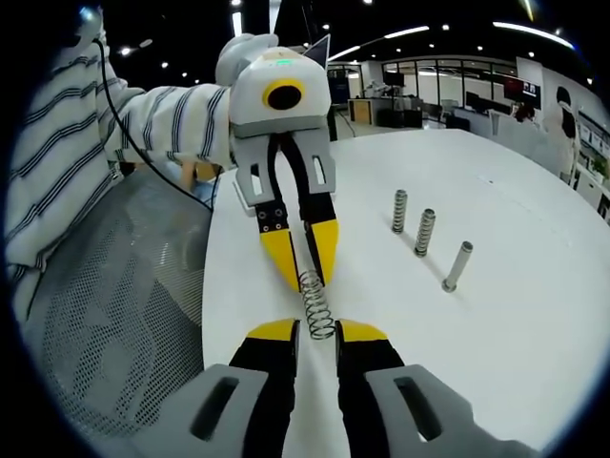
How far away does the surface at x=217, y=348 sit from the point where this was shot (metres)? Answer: 0.16 metres.
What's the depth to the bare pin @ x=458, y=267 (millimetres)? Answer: The camera is 149 millimetres from the bare pin @ x=458, y=267.
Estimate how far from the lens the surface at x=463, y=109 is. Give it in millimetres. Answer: Maybe 2900 millimetres.
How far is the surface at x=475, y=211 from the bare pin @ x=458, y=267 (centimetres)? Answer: I'd say 19 centimetres.
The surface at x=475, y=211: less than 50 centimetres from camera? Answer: yes
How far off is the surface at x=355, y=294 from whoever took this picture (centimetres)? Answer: Its depth is about 19 centimetres.
